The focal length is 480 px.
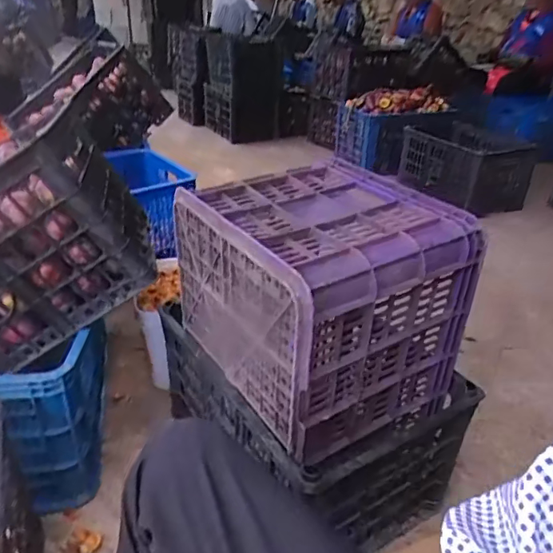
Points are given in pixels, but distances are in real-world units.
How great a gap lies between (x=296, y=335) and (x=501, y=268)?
1203 millimetres

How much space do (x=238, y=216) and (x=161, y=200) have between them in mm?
815

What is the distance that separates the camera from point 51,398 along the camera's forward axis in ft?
2.408

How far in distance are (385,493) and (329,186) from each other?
1.618 feet

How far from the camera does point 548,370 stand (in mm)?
1220

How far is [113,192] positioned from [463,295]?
0.656 m

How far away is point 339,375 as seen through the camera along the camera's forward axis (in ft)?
2.046

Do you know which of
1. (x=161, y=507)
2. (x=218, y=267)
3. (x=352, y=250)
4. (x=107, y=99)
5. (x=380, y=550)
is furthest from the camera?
(x=107, y=99)

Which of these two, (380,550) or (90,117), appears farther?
(90,117)

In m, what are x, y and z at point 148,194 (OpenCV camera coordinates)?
(-0.376, -0.240, 1.416)

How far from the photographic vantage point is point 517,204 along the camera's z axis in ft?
7.489

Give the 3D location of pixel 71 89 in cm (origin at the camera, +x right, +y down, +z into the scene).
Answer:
(-74.3, -67.6, 175.0)

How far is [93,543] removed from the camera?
79.0 centimetres

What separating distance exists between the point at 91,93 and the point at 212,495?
5.052 ft

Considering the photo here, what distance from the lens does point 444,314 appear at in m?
0.697

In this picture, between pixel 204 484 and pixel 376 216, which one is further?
pixel 376 216

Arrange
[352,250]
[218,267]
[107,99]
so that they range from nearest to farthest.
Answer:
[352,250], [218,267], [107,99]

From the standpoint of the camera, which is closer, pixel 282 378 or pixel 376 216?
pixel 282 378

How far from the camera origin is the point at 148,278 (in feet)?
2.614

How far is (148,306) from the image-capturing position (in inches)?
39.10

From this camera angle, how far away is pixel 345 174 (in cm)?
80.8

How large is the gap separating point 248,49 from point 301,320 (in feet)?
8.208

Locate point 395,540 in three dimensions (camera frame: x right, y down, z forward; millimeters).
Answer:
(203, 449, 821)
